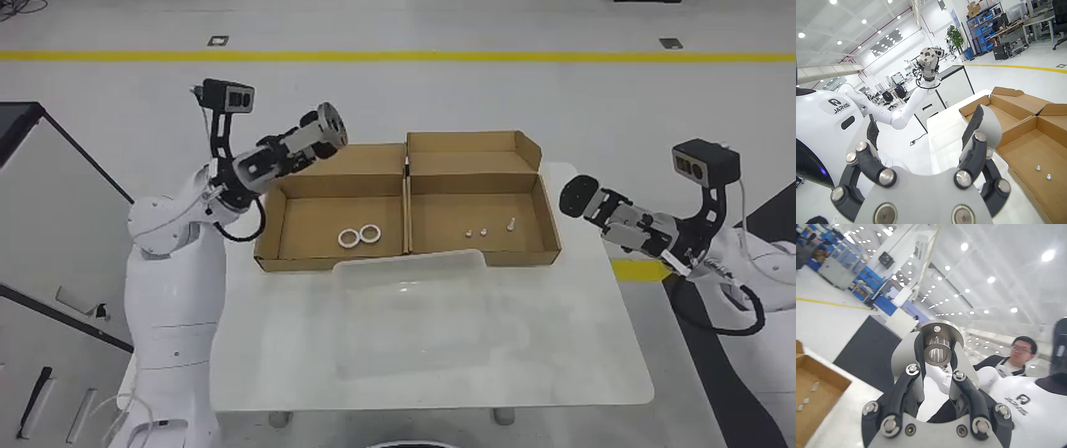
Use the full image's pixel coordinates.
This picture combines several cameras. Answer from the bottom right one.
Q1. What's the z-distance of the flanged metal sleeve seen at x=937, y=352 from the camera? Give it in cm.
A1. It's about 13.9 cm away.

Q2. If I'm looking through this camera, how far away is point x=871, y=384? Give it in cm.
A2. It's roughly 126.3 cm from the lens.

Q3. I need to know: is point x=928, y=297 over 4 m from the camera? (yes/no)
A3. yes

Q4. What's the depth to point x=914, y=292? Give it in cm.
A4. It's about 924.7 cm away.

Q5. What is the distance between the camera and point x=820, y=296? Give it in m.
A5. 3.162 m from the camera.

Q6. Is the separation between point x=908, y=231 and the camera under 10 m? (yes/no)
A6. yes

